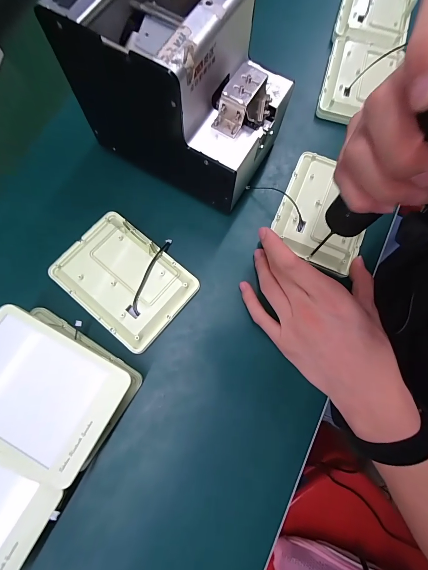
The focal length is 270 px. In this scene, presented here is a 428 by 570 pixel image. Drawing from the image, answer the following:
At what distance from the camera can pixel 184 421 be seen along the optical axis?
0.28 meters

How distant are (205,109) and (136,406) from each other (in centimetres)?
29.6

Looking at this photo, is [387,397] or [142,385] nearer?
[387,397]

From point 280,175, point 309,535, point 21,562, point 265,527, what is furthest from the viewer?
point 309,535

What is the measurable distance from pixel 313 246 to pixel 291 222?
0.04m

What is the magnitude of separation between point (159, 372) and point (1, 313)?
0.15 metres

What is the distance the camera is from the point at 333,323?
9.34 inches

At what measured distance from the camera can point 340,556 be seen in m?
0.45

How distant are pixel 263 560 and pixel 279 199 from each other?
357mm

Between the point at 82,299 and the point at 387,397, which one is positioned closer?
the point at 387,397

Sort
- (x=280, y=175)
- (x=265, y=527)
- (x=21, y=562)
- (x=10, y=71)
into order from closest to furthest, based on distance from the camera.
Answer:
1. (x=21, y=562)
2. (x=265, y=527)
3. (x=280, y=175)
4. (x=10, y=71)

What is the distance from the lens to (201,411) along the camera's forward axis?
0.924 ft

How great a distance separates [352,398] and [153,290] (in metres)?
0.21

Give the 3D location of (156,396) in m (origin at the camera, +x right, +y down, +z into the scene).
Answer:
(-0.057, 0.111, 0.274)

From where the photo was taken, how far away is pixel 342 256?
292 mm

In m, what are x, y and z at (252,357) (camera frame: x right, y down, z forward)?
(0.040, 0.076, 0.284)

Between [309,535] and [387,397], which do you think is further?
[309,535]

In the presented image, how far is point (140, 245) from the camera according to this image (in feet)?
0.97

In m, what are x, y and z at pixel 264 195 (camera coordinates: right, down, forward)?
(0.061, -0.108, 0.329)

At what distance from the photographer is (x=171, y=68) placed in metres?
0.19

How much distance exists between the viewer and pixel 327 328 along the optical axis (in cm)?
24.0

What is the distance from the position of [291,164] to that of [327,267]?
14.4cm

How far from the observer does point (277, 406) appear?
0.910 feet
